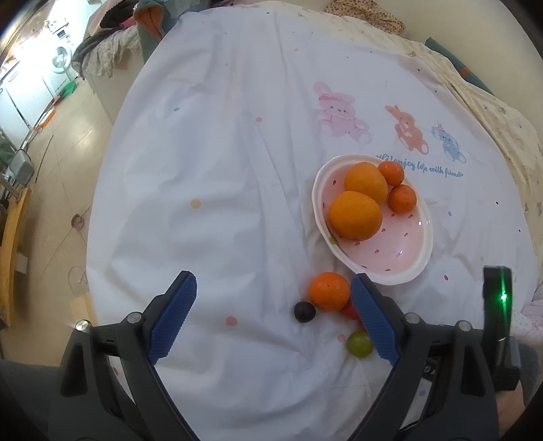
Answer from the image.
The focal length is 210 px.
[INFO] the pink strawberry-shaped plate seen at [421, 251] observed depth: 0.239 m
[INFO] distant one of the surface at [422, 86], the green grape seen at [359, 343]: The surface at [422, 86]
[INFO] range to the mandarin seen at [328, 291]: 0.191 m
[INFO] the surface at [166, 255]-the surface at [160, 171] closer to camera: The surface at [166, 255]
